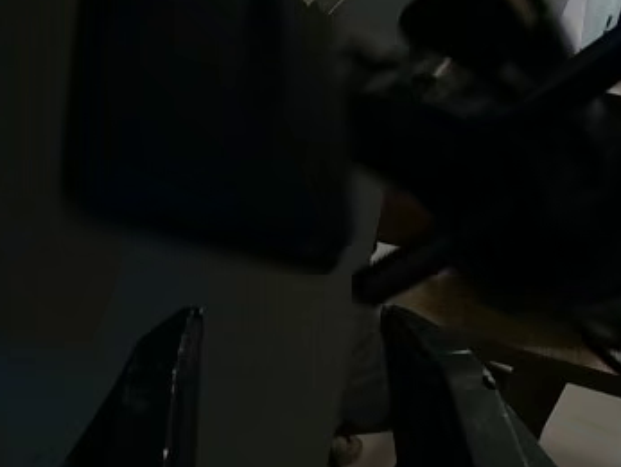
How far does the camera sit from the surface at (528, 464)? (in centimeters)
The surface at (528, 464) sits about 7.5 centimeters away.
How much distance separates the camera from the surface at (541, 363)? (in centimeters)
I'd say 60.4 centimeters.
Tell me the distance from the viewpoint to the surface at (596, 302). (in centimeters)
It's 25.6 centimeters away.
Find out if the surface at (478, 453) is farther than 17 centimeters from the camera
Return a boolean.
False
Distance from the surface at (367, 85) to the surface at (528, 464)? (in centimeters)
roughly 15.9 centimeters
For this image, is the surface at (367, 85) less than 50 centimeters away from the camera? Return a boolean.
True
